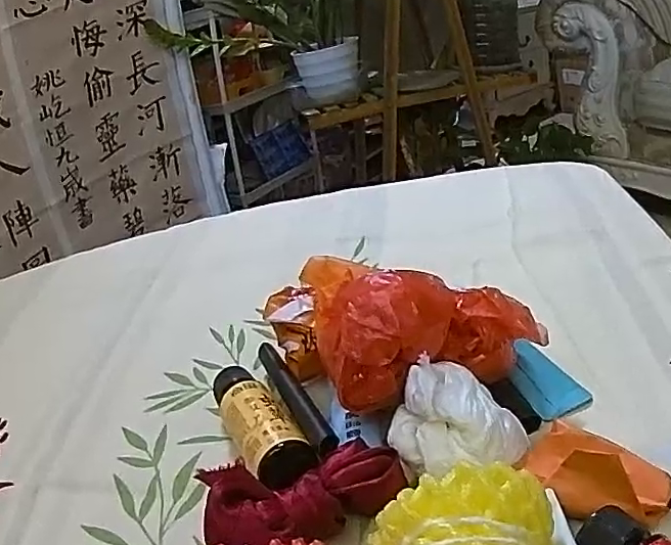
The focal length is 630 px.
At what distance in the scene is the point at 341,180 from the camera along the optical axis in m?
1.783

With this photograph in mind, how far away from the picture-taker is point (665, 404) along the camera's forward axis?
0.213 meters

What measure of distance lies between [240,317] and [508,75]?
49.99 inches

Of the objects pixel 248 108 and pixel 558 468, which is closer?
pixel 558 468

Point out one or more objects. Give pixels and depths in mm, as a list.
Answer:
- worktop [7, 333]: 423 mm

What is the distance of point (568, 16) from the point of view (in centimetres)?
159.4

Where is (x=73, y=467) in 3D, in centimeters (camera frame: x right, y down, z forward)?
(-12.9, 8.3, 27.0)

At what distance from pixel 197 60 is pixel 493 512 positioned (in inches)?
56.48

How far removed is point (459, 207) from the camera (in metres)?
0.417

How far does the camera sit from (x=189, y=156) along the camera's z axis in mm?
1278

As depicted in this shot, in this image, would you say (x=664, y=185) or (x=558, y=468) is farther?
(x=664, y=185)

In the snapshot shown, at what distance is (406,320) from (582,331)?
0.108 m

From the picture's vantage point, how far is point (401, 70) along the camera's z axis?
1.435 m

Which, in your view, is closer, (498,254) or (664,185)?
(498,254)

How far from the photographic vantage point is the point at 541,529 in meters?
0.144

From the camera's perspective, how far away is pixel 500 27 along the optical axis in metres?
1.418

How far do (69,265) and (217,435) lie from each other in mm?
309

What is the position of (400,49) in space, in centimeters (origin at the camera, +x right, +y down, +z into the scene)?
(12.3, -52.3, 140.9)
